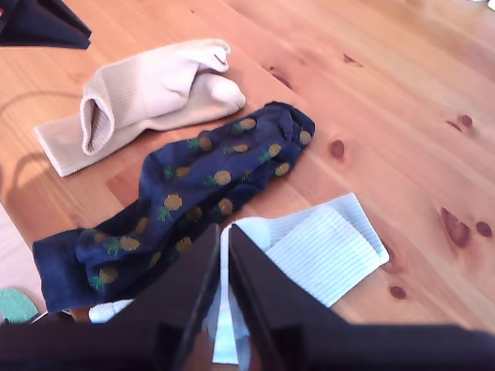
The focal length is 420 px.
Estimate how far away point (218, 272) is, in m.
0.113
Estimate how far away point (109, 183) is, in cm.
42.3
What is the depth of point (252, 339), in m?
0.089
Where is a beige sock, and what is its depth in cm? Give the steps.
Location: (161, 99)
Edge pixels: (121, 61), (147, 129)
Size in pixels = √((147 - 121)² + (129 - 61)²) = 73 px
Real size ≈ 7.9 cm
Distance from the camera = focal length · real size / size in pixels = 420 · 7.9 / 73 = 45.5 cm
